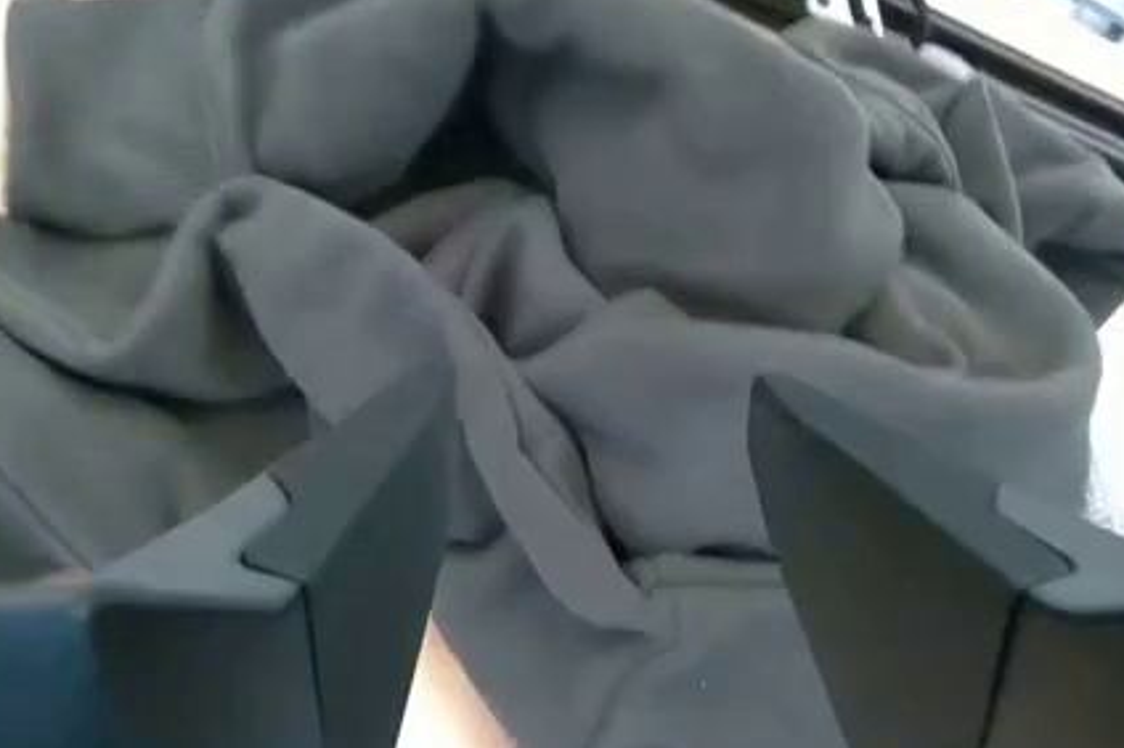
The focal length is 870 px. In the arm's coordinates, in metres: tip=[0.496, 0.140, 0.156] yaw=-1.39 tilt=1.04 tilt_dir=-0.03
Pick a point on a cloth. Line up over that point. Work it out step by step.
Cloth: pixel (459, 147)
Going straight down, the gripper lands at: (350, 689)
Offset right in the image ~ 0.004 m
Offset up in the image ~ 0.140 m
Image right, in the arm's axes = (cos(yaw), sin(yaw)) = (cos(-1.39), sin(-1.39)) = (0.180, -0.984)
Image up, in the arm's axes = (-sin(yaw), cos(yaw)) = (0.984, 0.180)
Move = offset right * image right + offset up * image up = 0.004 * (0.180, -0.984) + 0.140 * (0.984, 0.180) = (0.138, 0.021) m
Goal = tip + move = (0.496, 0.140) + (0.138, 0.021) = (0.634, 0.161) m
Length of the move = sqrt(0.138**2 + 0.021**2) = 0.140 m
Lined up before the move (within 0.02 m)? 0.140 >= 0.02, so no
